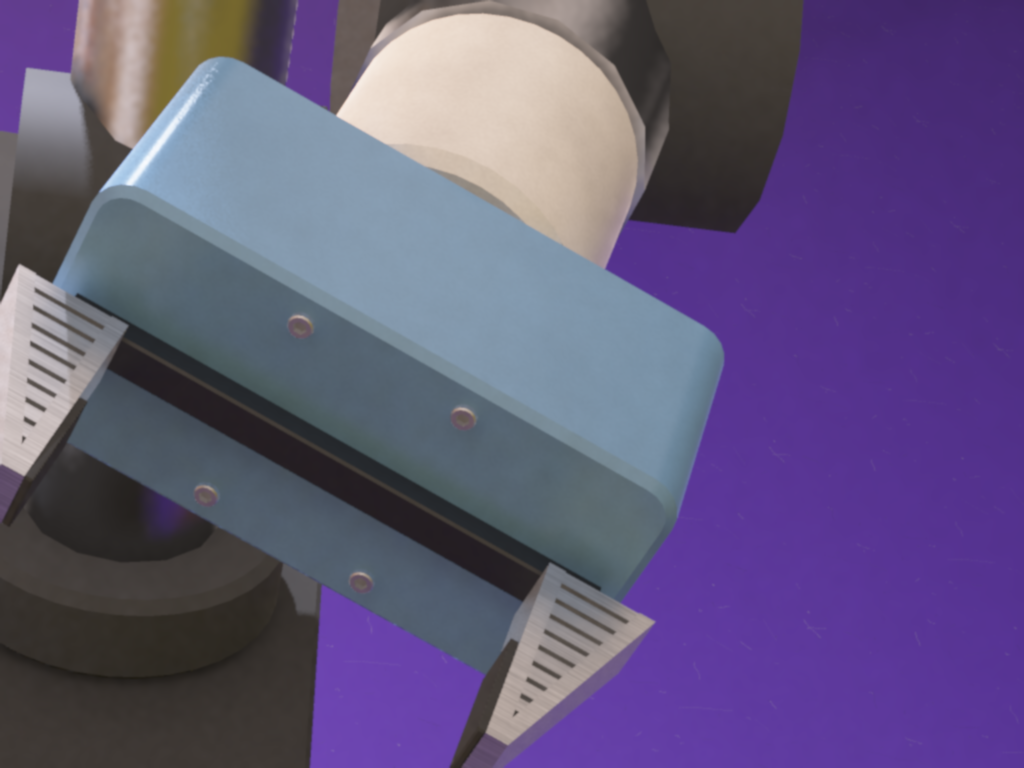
checking depth order, the spot at pixel (736, 737) or the spot at pixel (675, 245) nearer the camera?
(A) the spot at pixel (675, 245)
(B) the spot at pixel (736, 737)

B

1000 millimetres — is the spot at pixel (636, 33) closer than that to the camera?
(A) No
(B) Yes

B

Along the viewing direction, how far away is the spot at pixel (352, 66)?
(A) 1229 millimetres
(B) 181 millimetres
(C) 342 millimetres
(D) 648 millimetres

D

For this image, is the camera closer to the spot at pixel (882, 571) or not, when compared with the spot at pixel (661, 376)?
(A) No
(B) Yes

A

